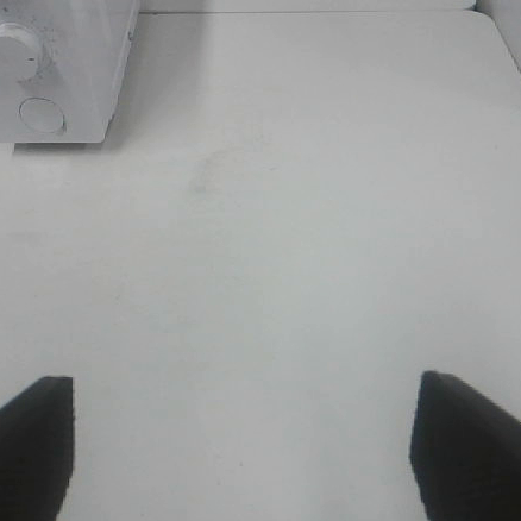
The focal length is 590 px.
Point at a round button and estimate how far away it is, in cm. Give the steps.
Pixel: (42, 113)
Edges: (19, 115), (63, 115)
Apparent span = 63 - 19 = 44 px
Actual span: about 3.4 cm
Depth = focal length * actual span / apparent span = 590 * 3.4 / 44 = 45.6 cm
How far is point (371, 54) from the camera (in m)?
0.60
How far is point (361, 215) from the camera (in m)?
0.46
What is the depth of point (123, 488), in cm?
32.9
